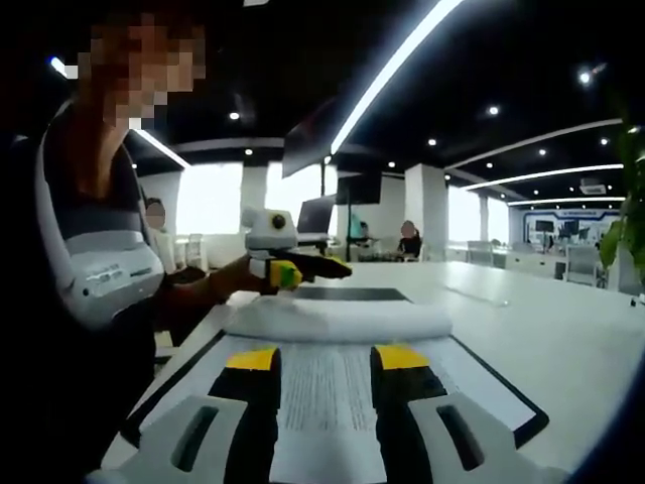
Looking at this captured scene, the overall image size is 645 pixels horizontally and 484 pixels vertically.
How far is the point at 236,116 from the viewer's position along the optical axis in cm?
277.1

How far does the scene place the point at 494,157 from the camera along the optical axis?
3.337m

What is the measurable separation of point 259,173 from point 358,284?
4.860 meters

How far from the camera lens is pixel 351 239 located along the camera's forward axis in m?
2.299

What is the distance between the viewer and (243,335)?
10.13 inches

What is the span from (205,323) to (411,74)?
3.125 meters

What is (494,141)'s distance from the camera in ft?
8.956

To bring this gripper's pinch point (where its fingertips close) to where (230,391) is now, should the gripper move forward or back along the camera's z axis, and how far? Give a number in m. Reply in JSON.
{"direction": "back", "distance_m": 0.064}

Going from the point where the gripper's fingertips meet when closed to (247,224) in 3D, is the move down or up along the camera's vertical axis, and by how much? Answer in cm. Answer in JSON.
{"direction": "up", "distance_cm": 9.5}

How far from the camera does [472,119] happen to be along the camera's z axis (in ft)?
7.950

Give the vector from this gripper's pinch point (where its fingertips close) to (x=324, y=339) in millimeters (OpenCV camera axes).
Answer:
(-14, 59, 126)

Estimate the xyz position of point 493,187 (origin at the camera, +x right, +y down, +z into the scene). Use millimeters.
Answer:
(5106, -1879, 4844)

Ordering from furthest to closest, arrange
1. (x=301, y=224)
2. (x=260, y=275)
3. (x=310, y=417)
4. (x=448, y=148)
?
(x=448, y=148) > (x=301, y=224) > (x=260, y=275) > (x=310, y=417)

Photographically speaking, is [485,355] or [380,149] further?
[380,149]

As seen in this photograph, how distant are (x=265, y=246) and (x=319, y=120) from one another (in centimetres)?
110.3

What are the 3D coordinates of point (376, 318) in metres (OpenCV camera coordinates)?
(0.067, 0.092, 0.267)

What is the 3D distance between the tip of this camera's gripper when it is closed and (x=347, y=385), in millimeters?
86

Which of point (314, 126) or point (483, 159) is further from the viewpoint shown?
point (483, 159)

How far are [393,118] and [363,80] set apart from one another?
106.7 cm

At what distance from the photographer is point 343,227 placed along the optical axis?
475.0cm

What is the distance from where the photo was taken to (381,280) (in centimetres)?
65.6

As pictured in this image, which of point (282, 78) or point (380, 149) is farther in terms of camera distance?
point (380, 149)

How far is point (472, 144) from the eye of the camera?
313.6cm

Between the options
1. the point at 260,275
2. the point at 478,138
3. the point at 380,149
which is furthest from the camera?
the point at 380,149

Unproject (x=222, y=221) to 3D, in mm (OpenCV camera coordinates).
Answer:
(-2466, -649, 4641)

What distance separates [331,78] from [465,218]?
4.830 meters

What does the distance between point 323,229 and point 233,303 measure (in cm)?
79.1
